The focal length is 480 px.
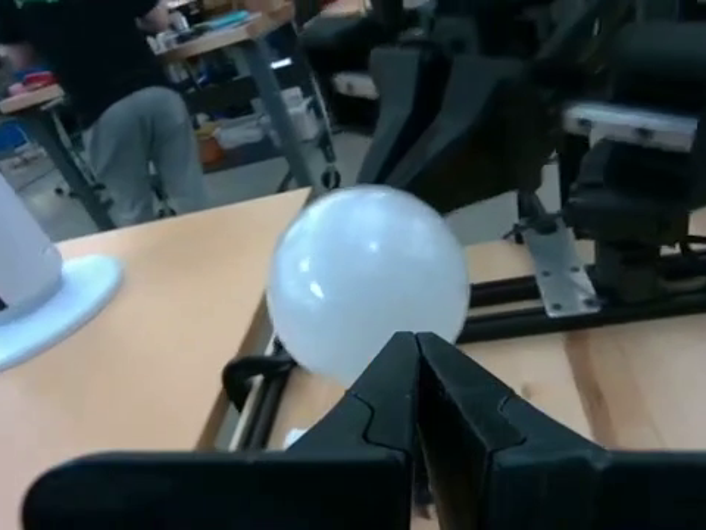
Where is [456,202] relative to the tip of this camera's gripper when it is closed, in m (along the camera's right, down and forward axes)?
(0.026, -0.045, 0.078)

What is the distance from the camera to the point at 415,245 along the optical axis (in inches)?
5.69

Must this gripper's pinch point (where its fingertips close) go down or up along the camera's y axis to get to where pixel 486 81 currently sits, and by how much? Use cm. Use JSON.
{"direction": "up", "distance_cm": 8.5}

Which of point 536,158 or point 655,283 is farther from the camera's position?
point 655,283

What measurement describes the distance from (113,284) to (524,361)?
2.190 feet

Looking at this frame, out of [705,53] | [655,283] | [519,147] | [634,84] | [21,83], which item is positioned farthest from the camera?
[21,83]

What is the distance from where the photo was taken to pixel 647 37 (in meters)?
0.141

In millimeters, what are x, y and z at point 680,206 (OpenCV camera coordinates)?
(120, -21, 168)

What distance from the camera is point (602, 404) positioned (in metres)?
0.383

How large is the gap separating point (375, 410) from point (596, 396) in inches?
15.46

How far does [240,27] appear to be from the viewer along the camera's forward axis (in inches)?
72.83

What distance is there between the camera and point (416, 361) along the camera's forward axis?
0.286 feet

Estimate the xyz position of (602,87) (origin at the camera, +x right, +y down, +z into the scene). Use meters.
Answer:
(0.090, -0.064, 0.168)

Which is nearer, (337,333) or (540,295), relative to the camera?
(337,333)

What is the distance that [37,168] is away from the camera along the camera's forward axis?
3.736m

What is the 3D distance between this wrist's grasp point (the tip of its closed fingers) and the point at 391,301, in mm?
33

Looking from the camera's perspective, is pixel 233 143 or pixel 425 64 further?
pixel 233 143

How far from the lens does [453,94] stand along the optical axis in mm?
176

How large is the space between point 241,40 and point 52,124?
1.095 meters

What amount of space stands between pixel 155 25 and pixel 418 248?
2.380 m

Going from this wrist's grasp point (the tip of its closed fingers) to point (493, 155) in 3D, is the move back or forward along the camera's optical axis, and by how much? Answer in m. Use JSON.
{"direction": "forward", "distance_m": 0.076}

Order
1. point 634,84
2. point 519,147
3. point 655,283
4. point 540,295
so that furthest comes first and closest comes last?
1. point 540,295
2. point 655,283
3. point 519,147
4. point 634,84

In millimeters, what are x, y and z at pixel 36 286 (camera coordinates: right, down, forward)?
(-495, 33, 758)

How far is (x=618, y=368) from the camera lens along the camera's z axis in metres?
0.406

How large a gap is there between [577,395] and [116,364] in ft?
1.814

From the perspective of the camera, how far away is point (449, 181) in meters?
0.178

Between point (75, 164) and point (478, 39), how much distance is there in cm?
269.2
